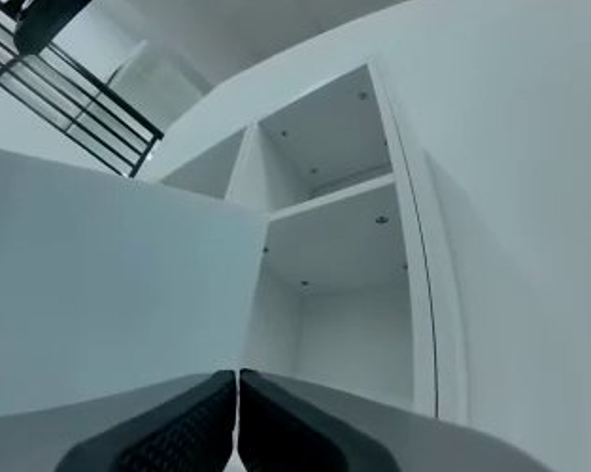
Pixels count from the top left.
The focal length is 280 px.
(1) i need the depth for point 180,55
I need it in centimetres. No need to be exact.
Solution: Estimated at 309 centimetres.
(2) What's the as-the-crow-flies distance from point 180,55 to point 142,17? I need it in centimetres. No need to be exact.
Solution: I get 70 centimetres.
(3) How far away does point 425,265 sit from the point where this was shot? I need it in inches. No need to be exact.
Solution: Roughly 10 inches.
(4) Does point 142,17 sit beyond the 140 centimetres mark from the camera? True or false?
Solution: true
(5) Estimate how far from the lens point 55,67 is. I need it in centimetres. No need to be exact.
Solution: Roughly 182 centimetres.
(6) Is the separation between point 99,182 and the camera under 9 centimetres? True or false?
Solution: false
